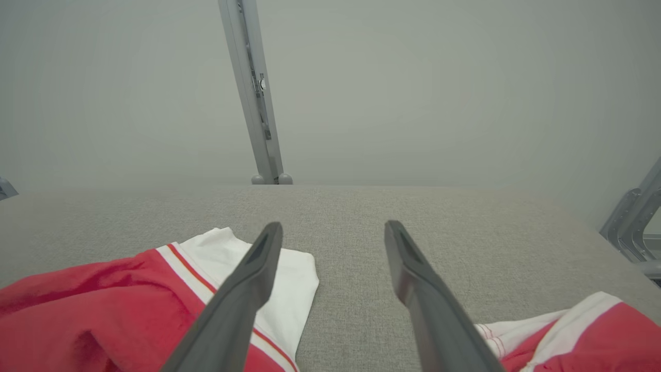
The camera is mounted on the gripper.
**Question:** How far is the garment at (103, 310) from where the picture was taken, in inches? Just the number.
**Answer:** 5.6

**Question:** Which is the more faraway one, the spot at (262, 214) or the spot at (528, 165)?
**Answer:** spot at (528, 165)

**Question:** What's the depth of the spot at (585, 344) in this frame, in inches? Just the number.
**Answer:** 5.9

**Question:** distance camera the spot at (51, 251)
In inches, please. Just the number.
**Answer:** 12.0

